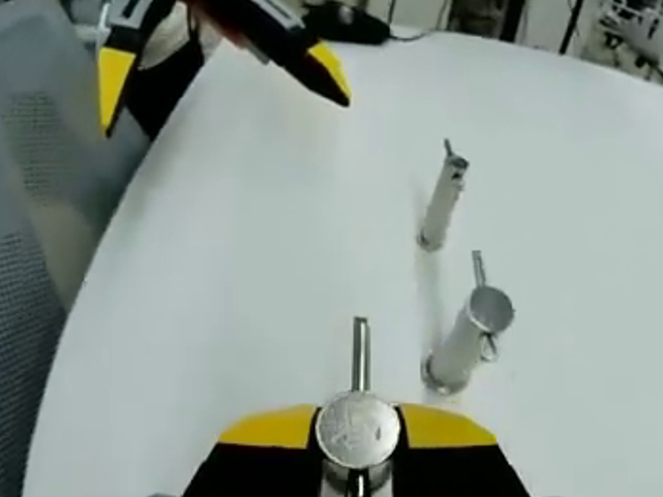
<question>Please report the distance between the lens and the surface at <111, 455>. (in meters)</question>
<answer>I'd estimate 0.153 meters.</answer>
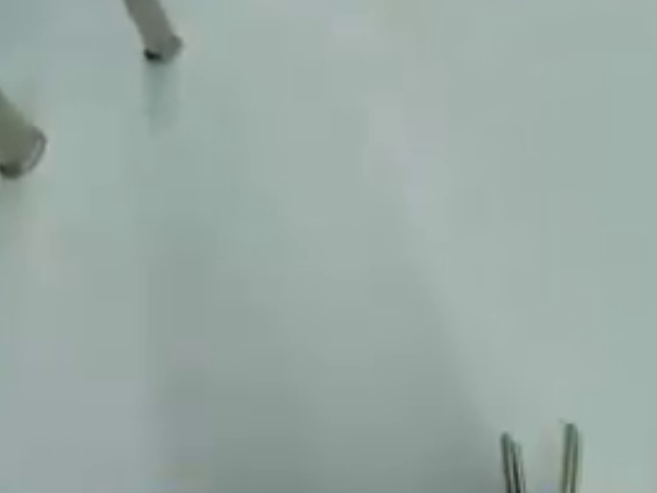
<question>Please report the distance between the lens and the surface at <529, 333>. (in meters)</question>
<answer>I'd estimate 0.139 meters.</answer>
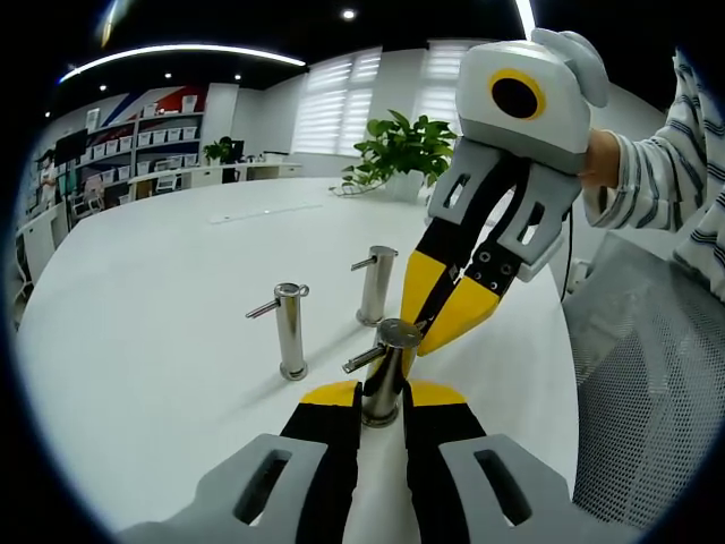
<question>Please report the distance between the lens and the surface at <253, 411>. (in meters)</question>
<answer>I'd estimate 0.108 meters.</answer>
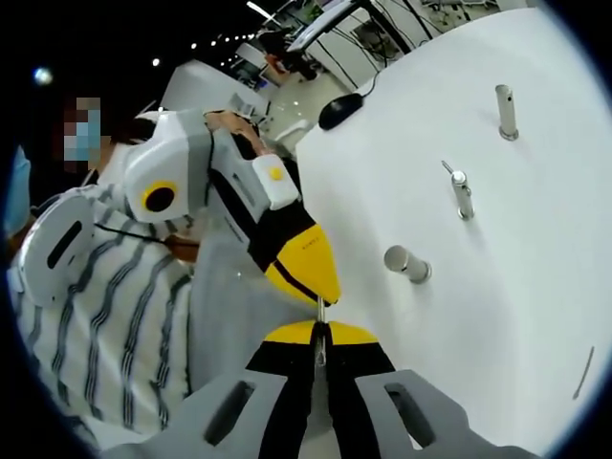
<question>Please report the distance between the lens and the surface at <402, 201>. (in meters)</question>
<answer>I'd estimate 0.221 meters.</answer>
